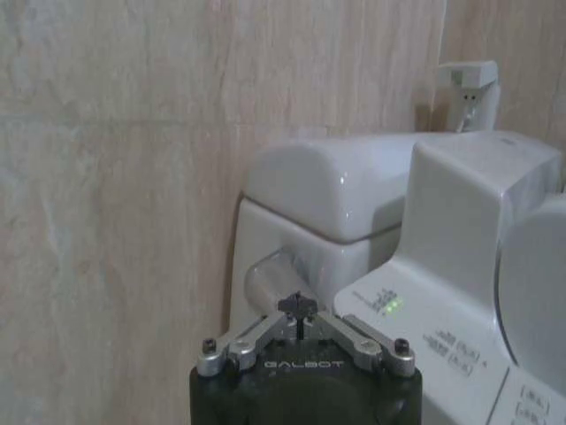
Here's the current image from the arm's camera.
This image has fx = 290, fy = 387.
(1) What's nearer the camera in this picture, the lever located at 266,282 or the spot at pixel 500,243?
A) the spot at pixel 500,243 B) the lever located at 266,282
Solution: A
(2) Is the spot at pixel 414,21 nearer to the camera than the spot at pixel 376,266, or the other way round?
A) the spot at pixel 414,21 B) the spot at pixel 376,266
Solution: B
(3) Nearer to camera: the spot at pixel 396,88, or the spot at pixel 126,192?
A) the spot at pixel 126,192 B) the spot at pixel 396,88
Solution: A
